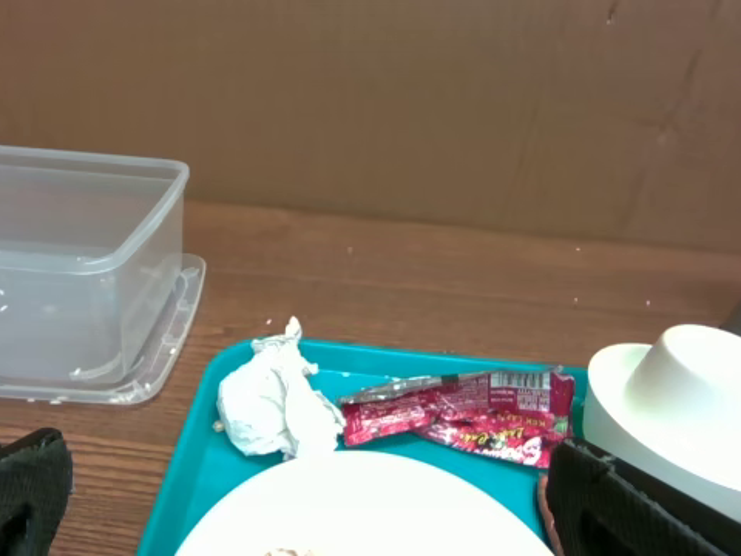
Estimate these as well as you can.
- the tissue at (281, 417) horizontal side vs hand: left
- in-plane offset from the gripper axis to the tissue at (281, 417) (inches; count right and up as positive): (-1, -5)
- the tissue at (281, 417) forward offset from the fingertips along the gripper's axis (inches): 6
